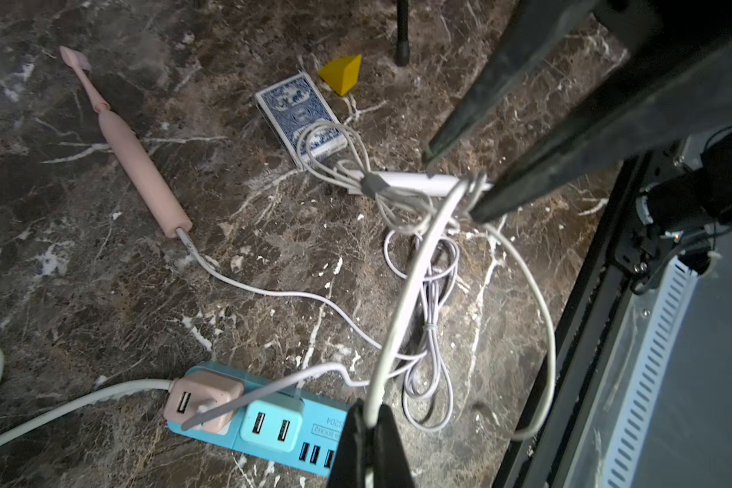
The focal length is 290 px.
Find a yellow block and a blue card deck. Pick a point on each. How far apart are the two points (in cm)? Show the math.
Yellow block: pixel (339, 73), depth ≈ 33.6 cm
Blue card deck: pixel (293, 105), depth ≈ 32.3 cm
Difference across the image ≈ 6.5 cm
Depth difference = 33.6 − 32.3 = 1.3 cm
Straight-line distance = √(difference across the image² + depth difference²) = √(6.5² + 1.3²) = 6.6 cm
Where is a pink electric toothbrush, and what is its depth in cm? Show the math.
Location: (128, 149)
Edges: (61, 46), (178, 227)
Size in the image = √((178 − 61)² + (227 − 46)²) = 216 px
Actual size ≈ 22.0 cm
Distance from the camera = focal length × actual size ÷ size in the image = 290 × 22.0 ÷ 216 = 29.5 cm
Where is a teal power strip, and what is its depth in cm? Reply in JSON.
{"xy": [310, 457], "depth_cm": 24.4}
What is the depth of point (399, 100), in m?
0.37
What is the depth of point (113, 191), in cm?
29.0
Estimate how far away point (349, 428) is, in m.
0.08
